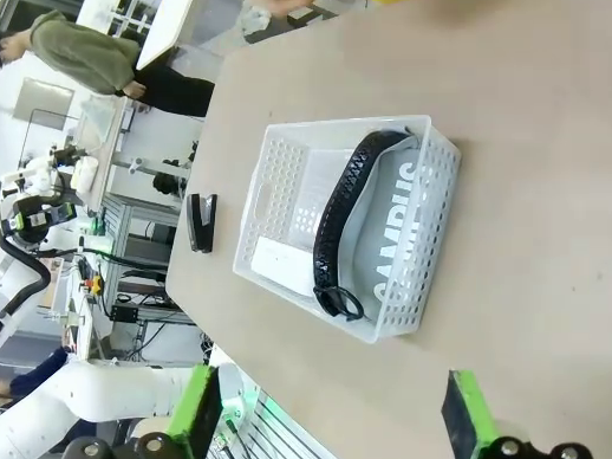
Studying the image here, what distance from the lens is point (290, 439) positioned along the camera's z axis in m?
0.745

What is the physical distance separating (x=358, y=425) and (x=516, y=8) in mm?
497

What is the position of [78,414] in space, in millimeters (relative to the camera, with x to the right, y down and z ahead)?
(-421, 336, 657)

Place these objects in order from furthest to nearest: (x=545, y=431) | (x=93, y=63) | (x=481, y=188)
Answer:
(x=93, y=63)
(x=481, y=188)
(x=545, y=431)

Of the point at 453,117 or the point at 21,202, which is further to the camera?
the point at 21,202

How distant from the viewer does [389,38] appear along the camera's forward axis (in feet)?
1.743

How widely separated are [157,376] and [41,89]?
5734 millimetres

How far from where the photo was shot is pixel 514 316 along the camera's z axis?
0.339 meters

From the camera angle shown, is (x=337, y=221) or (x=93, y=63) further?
(x=93, y=63)

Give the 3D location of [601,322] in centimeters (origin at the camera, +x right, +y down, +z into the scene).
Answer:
(23.4, 7.1, 27.5)

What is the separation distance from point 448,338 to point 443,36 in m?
0.344

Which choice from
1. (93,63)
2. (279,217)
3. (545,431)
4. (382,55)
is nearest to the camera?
(545,431)

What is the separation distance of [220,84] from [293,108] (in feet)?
1.157

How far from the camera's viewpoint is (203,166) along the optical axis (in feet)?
3.062

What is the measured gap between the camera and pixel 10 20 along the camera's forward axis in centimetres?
455.5

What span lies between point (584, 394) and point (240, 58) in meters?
0.885

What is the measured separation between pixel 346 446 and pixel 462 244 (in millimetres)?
271

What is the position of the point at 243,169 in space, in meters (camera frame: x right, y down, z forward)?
(-0.114, -0.111, 0.779)

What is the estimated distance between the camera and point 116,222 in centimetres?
212.2

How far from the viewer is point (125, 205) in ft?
7.085

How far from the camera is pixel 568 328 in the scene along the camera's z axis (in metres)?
0.297

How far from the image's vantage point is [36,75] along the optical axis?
4814 millimetres

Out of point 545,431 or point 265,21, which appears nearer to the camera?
point 545,431
